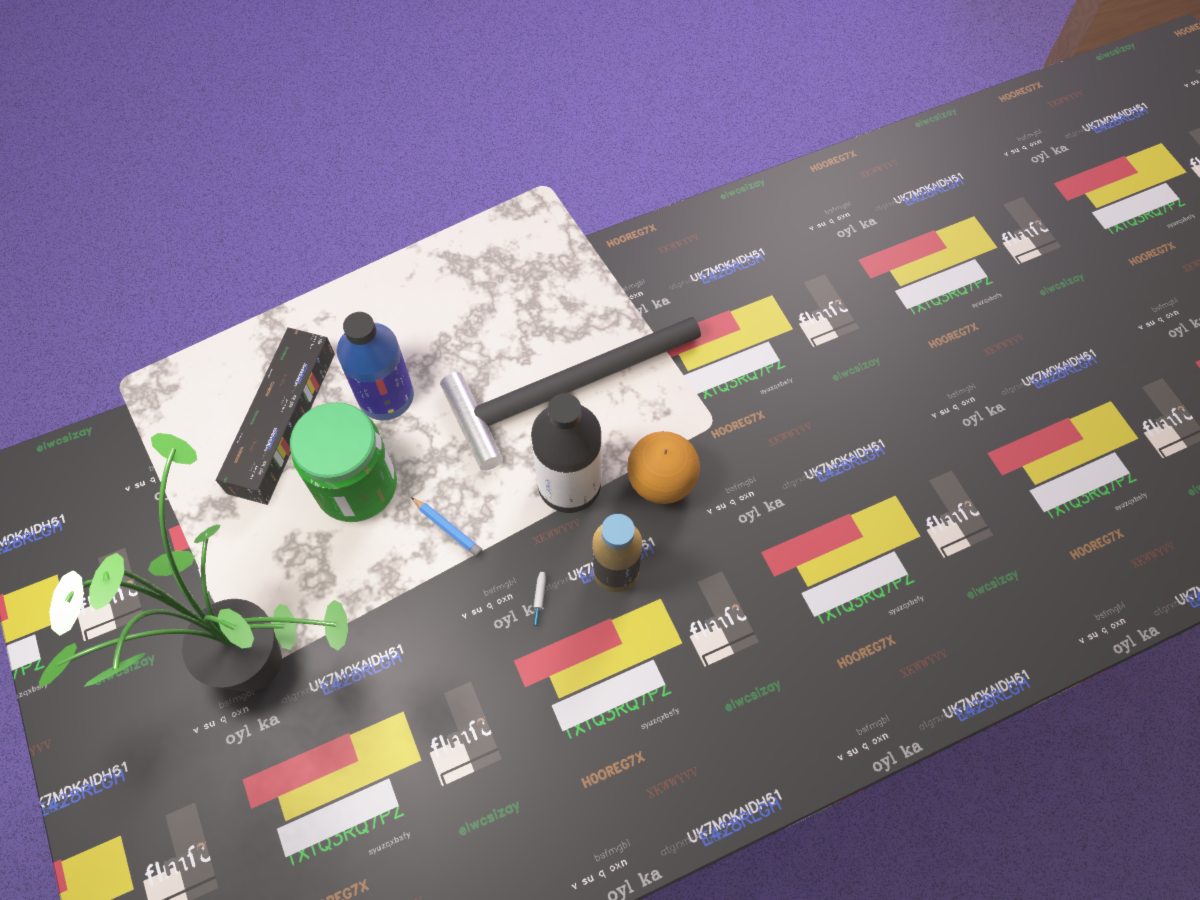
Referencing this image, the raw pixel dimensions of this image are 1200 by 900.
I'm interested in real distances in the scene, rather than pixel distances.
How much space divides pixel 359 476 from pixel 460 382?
0.582 feet

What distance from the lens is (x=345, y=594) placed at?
1054mm

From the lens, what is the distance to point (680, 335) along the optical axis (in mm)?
1155

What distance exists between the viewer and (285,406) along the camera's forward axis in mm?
1101

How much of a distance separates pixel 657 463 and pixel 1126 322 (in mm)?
579

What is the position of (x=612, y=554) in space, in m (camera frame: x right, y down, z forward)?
(0.012, 0.096, 0.974)

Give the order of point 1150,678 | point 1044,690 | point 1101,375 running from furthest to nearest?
point 1150,678
point 1101,375
point 1044,690

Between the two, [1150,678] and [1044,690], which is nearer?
[1044,690]

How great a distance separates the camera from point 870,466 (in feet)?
3.66

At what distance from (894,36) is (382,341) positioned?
1.63m

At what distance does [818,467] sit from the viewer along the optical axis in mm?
1114

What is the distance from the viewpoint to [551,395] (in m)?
1.13

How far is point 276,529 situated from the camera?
108.3 cm

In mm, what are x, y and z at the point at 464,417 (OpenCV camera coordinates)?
(-143, -34, 1110)

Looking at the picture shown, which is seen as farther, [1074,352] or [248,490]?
[1074,352]

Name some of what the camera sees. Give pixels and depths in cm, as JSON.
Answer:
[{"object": "bottle", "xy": [616, 553], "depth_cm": 97.2}]

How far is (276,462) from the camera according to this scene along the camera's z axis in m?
1.09

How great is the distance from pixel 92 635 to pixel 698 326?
27.39 inches
